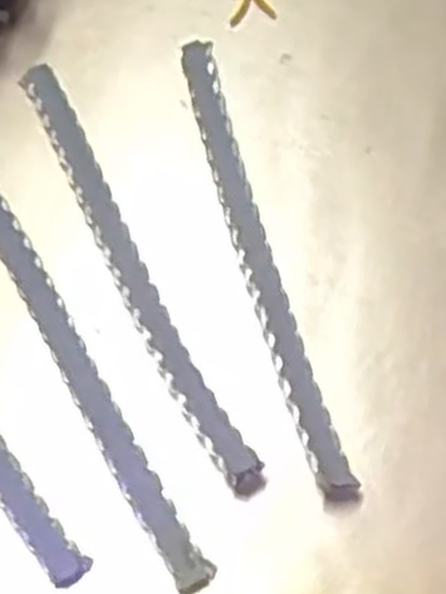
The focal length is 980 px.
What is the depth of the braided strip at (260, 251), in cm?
35.0
